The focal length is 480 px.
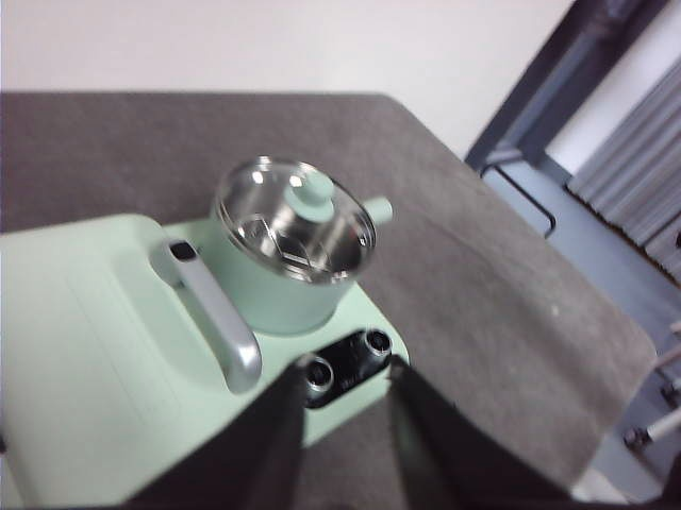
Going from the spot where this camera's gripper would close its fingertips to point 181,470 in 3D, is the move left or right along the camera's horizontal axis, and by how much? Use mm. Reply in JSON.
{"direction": "left", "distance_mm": 27}

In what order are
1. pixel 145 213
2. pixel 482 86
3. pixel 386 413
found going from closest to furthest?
pixel 386 413 < pixel 145 213 < pixel 482 86

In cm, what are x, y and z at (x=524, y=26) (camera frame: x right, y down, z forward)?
(47.7, -62.5, 132.1)

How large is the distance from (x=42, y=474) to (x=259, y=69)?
724mm

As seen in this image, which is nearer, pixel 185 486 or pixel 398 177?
pixel 185 486

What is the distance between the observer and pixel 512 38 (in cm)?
133.2

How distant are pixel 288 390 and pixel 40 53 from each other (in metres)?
0.68

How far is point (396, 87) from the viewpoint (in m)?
1.16

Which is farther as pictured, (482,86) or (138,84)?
(482,86)

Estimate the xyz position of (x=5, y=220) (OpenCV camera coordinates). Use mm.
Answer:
(-340, -35, 481)

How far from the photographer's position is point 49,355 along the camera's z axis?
33.0 centimetres

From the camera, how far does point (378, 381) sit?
1.558ft

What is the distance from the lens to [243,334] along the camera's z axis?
36.2 cm

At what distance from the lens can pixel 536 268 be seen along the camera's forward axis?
0.88m

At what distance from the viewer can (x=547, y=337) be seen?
0.74m

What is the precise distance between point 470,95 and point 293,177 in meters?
1.09

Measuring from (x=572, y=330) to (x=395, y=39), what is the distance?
2.230 feet

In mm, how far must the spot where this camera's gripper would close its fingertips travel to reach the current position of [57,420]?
271

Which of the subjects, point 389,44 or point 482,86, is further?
point 482,86

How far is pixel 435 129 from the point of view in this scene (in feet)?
4.73

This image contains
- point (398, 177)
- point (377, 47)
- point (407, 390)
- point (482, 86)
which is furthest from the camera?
point (482, 86)

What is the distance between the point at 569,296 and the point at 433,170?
348 mm

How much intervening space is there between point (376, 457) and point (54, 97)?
60.1 centimetres

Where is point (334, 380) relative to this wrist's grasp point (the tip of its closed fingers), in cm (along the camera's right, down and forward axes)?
(-1.4, 8.8, 32.7)

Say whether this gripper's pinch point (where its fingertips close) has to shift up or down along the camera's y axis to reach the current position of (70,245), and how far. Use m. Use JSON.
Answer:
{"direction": "up", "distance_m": 0.037}

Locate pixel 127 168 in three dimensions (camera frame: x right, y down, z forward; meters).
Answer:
(-0.275, -0.108, 0.603)

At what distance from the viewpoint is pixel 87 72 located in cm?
65.8
